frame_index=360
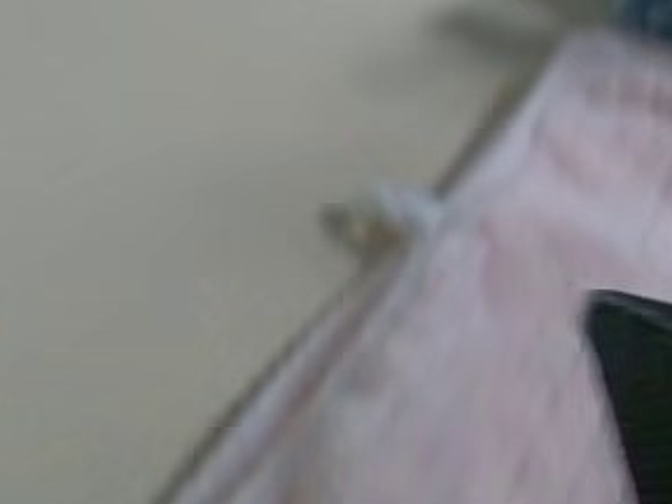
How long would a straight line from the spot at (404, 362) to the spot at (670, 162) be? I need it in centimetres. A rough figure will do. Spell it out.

nineteen centimetres

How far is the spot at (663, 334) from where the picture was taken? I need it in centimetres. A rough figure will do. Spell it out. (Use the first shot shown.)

nine centimetres

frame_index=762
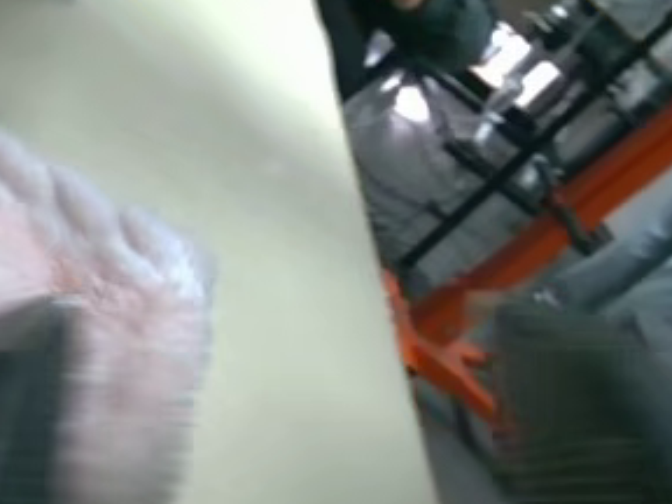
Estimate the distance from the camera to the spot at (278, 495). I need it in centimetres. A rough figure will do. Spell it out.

seventeen centimetres

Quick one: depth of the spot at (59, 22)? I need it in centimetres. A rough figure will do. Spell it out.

twenty-seven centimetres

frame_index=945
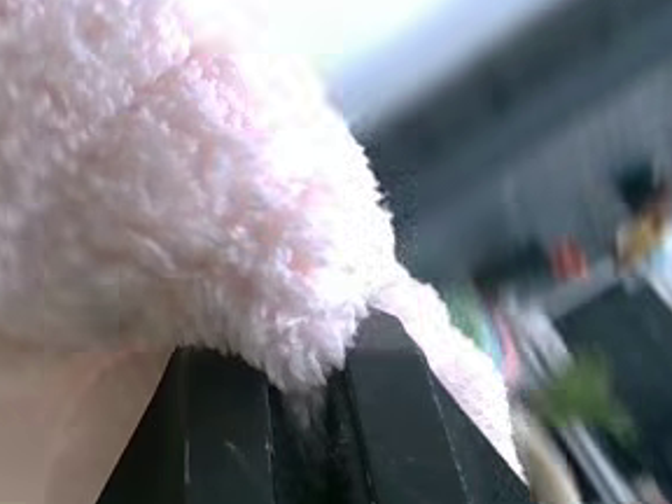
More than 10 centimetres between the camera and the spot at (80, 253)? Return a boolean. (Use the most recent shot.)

false

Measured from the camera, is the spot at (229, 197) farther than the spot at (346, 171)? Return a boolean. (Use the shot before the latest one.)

false

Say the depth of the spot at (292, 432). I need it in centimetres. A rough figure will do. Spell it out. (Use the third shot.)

eight centimetres

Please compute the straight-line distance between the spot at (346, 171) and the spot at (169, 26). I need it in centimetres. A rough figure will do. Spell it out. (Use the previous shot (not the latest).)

nine centimetres

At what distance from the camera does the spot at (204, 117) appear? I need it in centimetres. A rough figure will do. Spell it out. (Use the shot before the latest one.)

thirty centimetres

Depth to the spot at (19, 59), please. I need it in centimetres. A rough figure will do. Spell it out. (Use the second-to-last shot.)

twenty-four centimetres

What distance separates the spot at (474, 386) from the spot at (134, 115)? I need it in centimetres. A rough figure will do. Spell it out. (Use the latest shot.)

four centimetres

